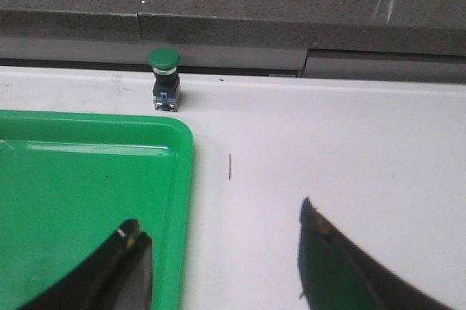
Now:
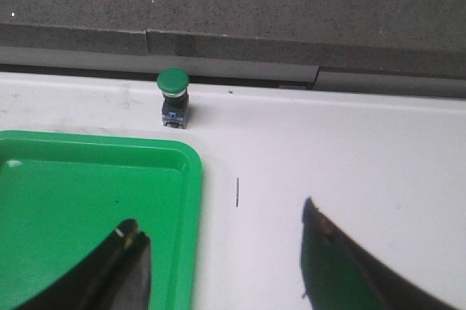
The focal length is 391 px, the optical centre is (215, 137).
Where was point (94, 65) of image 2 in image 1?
[86, 56]
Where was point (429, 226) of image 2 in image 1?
[427, 195]
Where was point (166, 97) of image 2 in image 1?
[158, 75]
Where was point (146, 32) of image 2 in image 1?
[137, 15]
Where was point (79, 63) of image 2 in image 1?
[71, 55]
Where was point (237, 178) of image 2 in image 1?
[230, 154]
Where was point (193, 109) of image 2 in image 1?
[184, 95]
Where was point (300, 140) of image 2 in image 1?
[292, 120]
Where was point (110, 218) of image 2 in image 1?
[100, 193]
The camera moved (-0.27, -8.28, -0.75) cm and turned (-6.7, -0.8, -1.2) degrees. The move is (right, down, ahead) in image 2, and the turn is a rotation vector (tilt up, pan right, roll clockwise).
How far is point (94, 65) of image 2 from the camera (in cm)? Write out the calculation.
In image 1: (86, 56)
Lens distortion: small
Without the rotation = (86, 56) rotated by (6.7, 0.8, 1.2) degrees = (90, 5)
Parallax in y = 5 - 65 = -60 px
Pixels from centre = 5 - 137 = -132 px
Depth = (focal length * move down - pixels from centre * move ahead) / parallax = (391 * (-8.28) - (-132) * (-0.75)) / (-60) = (-3237.48 - 99) / (-60) = -3336.48 / (-60) = 55.6 cm
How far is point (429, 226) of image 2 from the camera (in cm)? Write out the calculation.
In image 1: (427, 195)
Lens distortion: small
Without the rotation = (427, 195) rotated by (6.7, 0.8, 1.2) degrees = (431, 154)
Parallax in y = 154 - 226 = -72 px
Pixels from centre = 154 - 137 = 17 px
Depth = (focal length * move down - pixels from centre * move ahead) / parallax = (391 * (-8.28) - 17 * (-0.75)) / (-72) = (-3237.48 - (-12.75)) / (-72) = -3224.73 / (-72) = 44.8 cm
